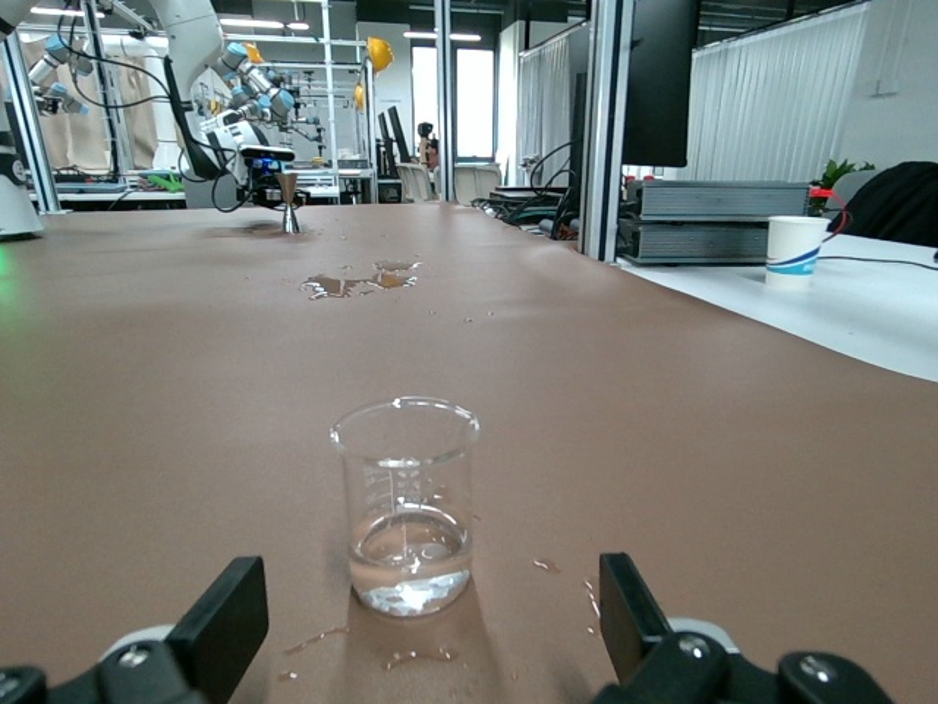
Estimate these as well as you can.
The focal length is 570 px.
The axial distance from the jaws to the cup at (405, 448) is three inches.
Relative to my fingers, the cup at (405, 448) is on my left.
